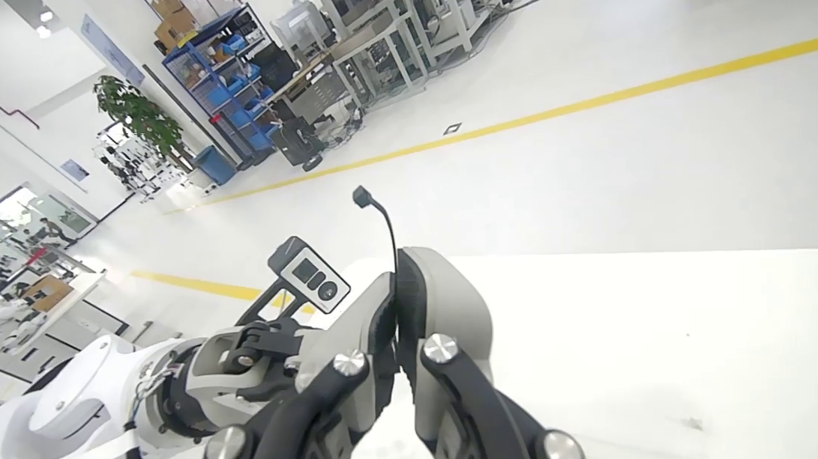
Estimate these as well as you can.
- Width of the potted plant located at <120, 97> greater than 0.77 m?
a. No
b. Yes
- a
